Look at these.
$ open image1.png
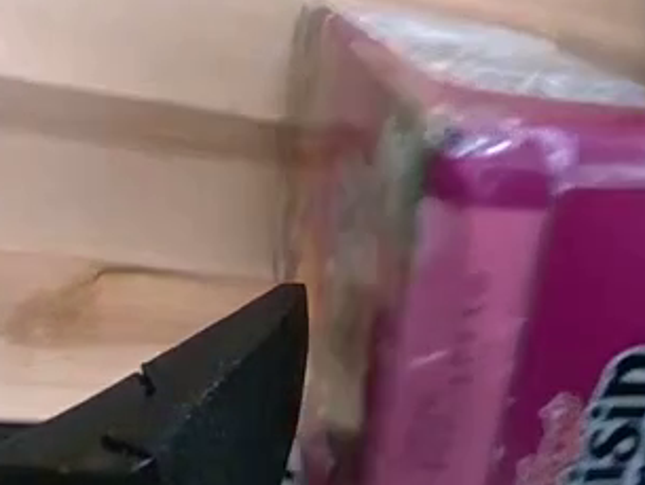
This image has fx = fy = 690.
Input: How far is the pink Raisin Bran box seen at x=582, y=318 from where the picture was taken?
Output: 2.5 in.
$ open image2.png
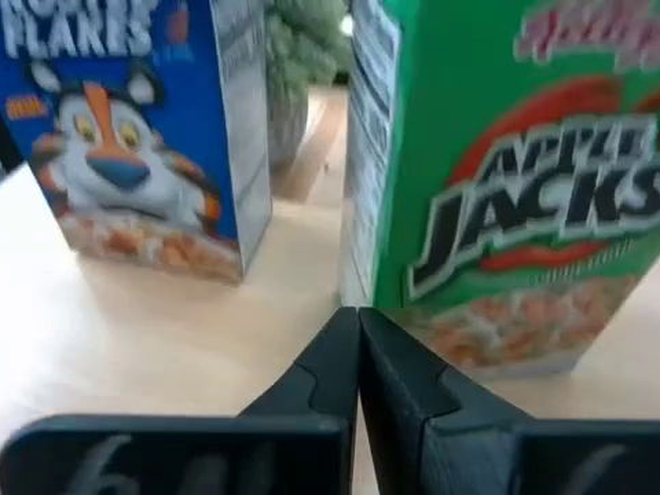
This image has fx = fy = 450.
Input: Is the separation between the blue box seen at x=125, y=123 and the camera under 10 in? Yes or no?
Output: Yes.
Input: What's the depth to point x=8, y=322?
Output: 6.0 in.
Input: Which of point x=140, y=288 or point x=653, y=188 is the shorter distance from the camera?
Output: Point x=653, y=188.
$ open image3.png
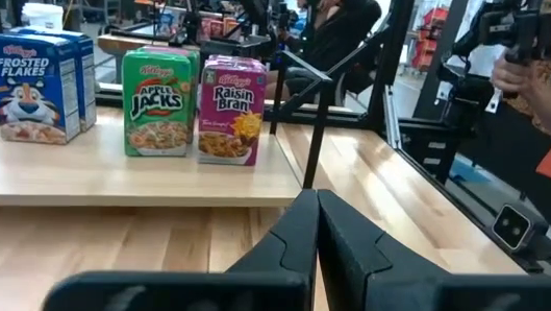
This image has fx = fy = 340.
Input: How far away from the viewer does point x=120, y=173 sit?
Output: 15.1 in.
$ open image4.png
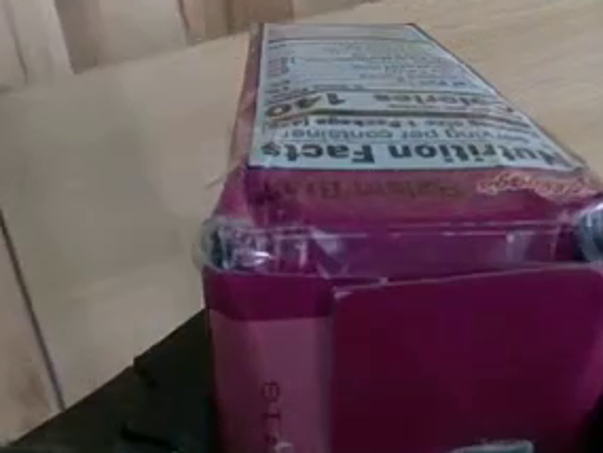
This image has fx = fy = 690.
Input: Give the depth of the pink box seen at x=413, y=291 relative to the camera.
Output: 2.4 in.
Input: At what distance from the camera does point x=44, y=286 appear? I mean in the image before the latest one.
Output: 11.3 in.
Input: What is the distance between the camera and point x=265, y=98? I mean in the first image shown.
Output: 6.7 in.
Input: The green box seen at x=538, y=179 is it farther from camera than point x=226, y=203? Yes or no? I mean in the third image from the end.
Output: No.
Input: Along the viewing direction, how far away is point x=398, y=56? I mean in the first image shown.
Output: 3.3 in.
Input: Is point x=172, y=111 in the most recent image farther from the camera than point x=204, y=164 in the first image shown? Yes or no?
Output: Yes.
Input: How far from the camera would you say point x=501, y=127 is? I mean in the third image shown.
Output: 106.5 in.
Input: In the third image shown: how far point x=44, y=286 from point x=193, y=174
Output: 6.8 in.
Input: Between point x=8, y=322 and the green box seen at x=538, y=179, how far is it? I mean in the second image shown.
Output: 6.7 in.
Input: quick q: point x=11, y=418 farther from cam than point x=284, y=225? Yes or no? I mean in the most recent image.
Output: Yes.
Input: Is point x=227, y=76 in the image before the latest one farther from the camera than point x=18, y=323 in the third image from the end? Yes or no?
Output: Yes.
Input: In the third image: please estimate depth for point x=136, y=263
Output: 12.7 in.
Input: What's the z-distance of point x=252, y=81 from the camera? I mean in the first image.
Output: 6.7 in.
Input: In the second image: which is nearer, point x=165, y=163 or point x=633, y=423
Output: Point x=633, y=423.
